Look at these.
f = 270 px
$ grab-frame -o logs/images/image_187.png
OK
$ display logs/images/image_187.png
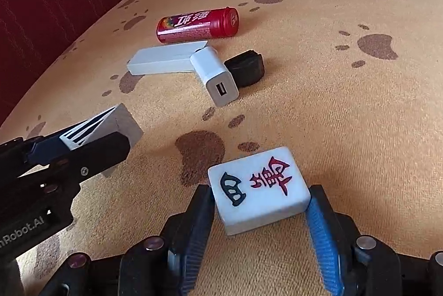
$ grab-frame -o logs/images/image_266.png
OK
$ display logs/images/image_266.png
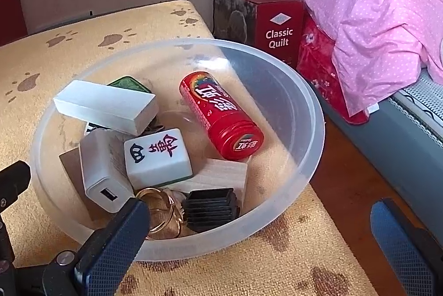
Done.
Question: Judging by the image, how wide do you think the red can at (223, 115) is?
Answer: ~3.0cm

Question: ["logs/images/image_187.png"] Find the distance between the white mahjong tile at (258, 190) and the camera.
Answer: ~11.1cm

